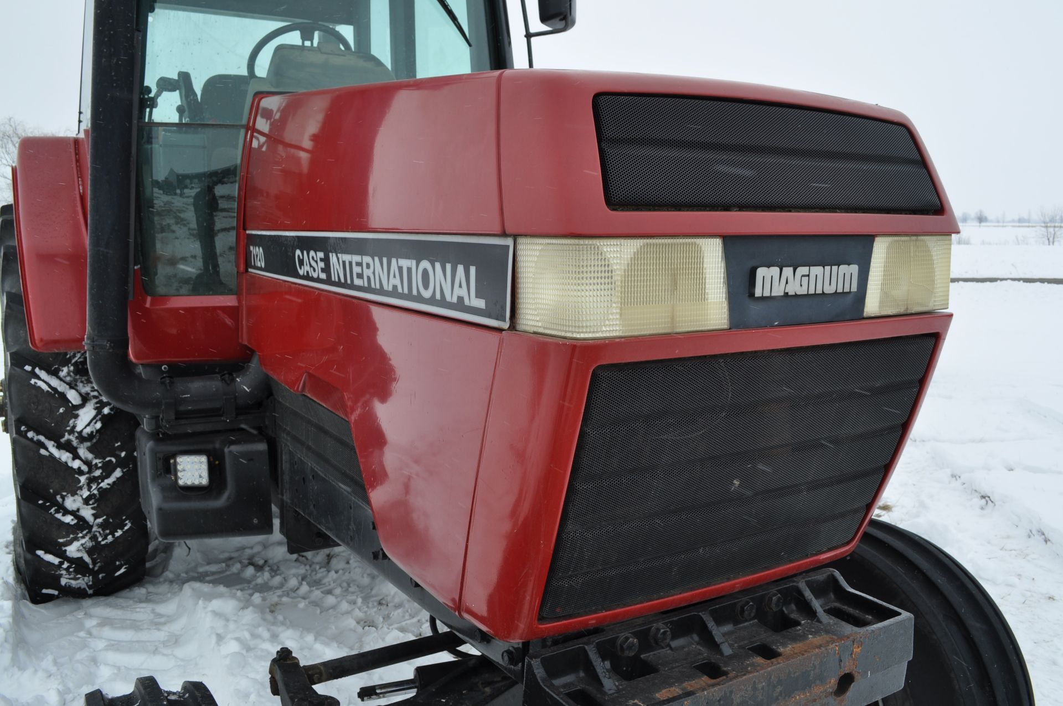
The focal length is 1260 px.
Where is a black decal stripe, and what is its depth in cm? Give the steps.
Position in the image: (396, 269)
Edge pixels: (247, 250), (508, 284)
Size in the image = √((508 − 247)² + (284 − 250)²) = 263 px
True size ≈ 37.0 cm
Distance from the camera = focal length × true size ÷ size in the image = 1260 × 37.0 ÷ 263 = 177.3 cm
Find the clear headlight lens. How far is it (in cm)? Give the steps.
Position in the image: (619, 286)
Edge pixels: (517, 286), (725, 286)
Size in the image = 725 − 517 = 208 px
True size ≈ 25.6 cm
Distance from the camera = focal length × true size ÷ size in the image = 1260 × 25.6 ÷ 208 = 155.1 cm
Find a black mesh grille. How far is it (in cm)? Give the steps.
Position in the image: (725, 467)
Edge pixels: (553, 559), (929, 359)
Size in the image = √((929 − 553)² + (559 − 359)²) = 426 px
True size ≈ 59.6 cm
Distance from the camera = focal length × true size ÷ size in the image = 1260 × 59.6 ÷ 426 = 176.3 cm
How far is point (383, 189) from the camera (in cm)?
179.6
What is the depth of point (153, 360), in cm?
248.3
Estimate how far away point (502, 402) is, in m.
1.587
